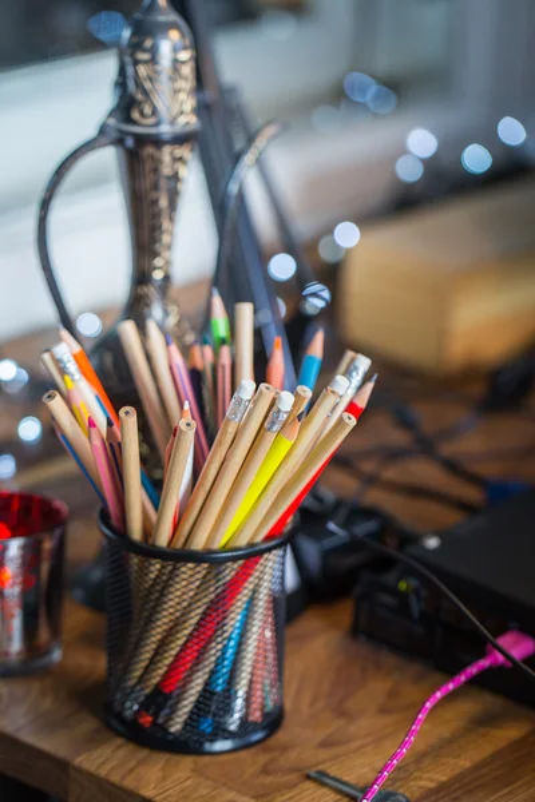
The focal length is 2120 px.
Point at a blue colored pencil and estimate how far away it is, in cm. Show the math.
Position in the image: (224, 667)
Opposite edges: (202, 731), (249, 599)
Size in pixels = √((249 - 202)² + (731 - 599)²) = 140 px
Physical size ≈ 6.9 cm
Distance = focal length · physical size / size in pixels = 2120 · 6.9 / 140 = 104.5 cm
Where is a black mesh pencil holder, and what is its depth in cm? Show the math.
Position in the image: (194, 644)
Opposite edges: (186, 551), (202, 751)
Size in pixels = √((202 - 186)² + (751 - 551)²) = 201 px
Physical size ≈ 9.9 cm
Distance = focal length · physical size / size in pixels = 2120 · 9.9 / 201 = 104.4 cm
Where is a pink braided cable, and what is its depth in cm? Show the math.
Position in the image: (423, 717)
Opposite edges: (361, 801), (488, 654)
Size in pixels = √((488 - 361)² + (801 - 654)²) = 194 px
Physical size ≈ 10.0 cm
Distance = focal length · physical size / size in pixels = 2120 · 10.0 / 194 = 109.3 cm
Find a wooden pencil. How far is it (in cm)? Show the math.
Position in the image: (249, 650)
Opposite edges: (232, 730), (268, 560)
Size in pixels = √((268 - 232)² + (730 - 560)²) = 174 px
Physical size ≈ 8.6 cm
Distance = focal length · physical size / size in pixels = 2120 · 8.6 / 174 = 104.8 cm
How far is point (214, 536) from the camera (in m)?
1.009
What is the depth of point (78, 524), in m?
1.296
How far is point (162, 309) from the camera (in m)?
1.184
